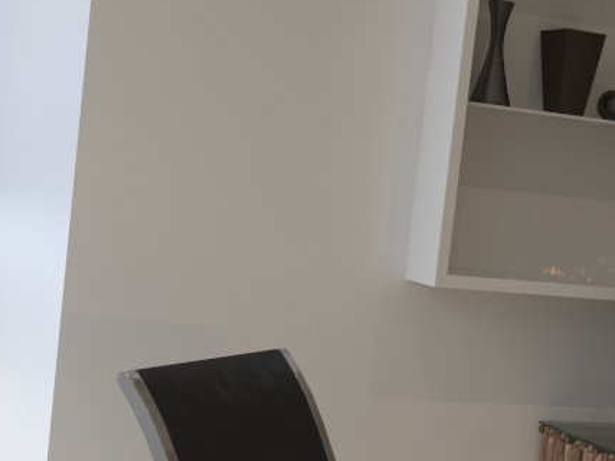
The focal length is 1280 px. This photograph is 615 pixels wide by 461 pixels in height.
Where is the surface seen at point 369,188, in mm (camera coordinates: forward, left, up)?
(3279, -158, 108)

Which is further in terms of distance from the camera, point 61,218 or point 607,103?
point 607,103

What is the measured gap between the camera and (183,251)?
3114mm

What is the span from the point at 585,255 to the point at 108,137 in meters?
1.27

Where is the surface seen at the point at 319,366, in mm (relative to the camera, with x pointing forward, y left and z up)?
(3270, -29, -349)

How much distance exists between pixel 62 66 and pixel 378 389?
1.16m

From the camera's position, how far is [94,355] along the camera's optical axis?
10.0 feet

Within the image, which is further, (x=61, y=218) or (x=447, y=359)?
(x=447, y=359)

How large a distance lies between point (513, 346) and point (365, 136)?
0.72 metres

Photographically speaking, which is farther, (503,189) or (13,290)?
(13,290)

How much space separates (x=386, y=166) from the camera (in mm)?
3293

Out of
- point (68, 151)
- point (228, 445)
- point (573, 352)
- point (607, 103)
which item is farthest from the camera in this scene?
point (573, 352)

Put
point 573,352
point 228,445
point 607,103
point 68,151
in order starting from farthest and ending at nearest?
point 573,352
point 607,103
point 68,151
point 228,445

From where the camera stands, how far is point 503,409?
348cm

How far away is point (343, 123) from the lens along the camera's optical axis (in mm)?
3239

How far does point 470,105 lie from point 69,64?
1.00 metres

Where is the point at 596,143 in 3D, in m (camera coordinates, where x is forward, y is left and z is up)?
(3.32, -0.75, 0.22)

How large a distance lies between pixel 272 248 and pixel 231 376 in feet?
1.89

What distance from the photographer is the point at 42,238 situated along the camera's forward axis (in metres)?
3.32

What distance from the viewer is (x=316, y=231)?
3.24 metres

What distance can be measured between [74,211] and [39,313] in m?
0.40

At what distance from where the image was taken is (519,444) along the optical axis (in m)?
3.51

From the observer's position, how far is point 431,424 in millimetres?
3406
